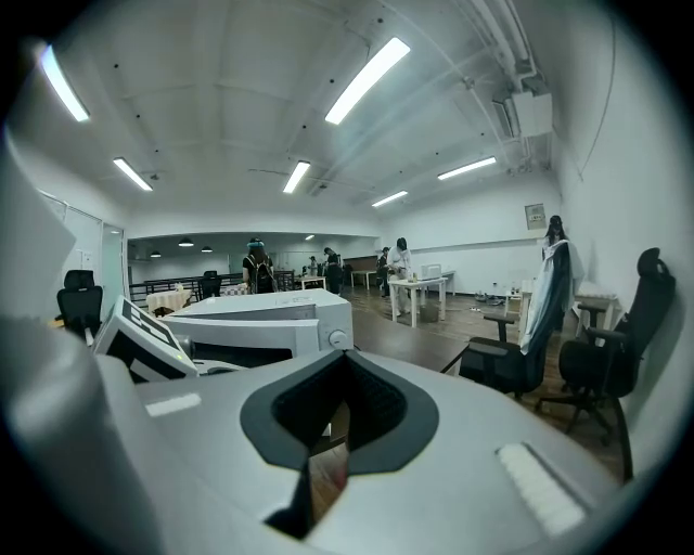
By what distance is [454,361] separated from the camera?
18.93 inches

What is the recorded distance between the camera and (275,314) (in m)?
0.34

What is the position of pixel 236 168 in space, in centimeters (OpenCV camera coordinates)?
(-274.5, -260.1, 322.9)

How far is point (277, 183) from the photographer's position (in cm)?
417.8

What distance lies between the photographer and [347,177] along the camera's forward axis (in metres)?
4.10

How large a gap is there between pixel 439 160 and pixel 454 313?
3.39 metres

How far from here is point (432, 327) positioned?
98.08 inches

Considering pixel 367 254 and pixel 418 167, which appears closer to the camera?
pixel 418 167

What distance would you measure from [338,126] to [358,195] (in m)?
2.85

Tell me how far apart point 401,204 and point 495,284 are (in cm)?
391.3

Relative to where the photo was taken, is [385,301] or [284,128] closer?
[284,128]

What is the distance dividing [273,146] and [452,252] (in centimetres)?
523.5

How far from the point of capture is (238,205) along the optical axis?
12.377 feet

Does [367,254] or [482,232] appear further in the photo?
[367,254]

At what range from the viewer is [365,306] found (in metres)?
4.19

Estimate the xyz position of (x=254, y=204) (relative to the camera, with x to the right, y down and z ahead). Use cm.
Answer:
(-257.3, -190.1, 400.8)

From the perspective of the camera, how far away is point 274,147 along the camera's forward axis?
284.6cm

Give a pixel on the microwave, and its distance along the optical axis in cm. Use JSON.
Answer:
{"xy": [271, 314], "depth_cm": 34.3}
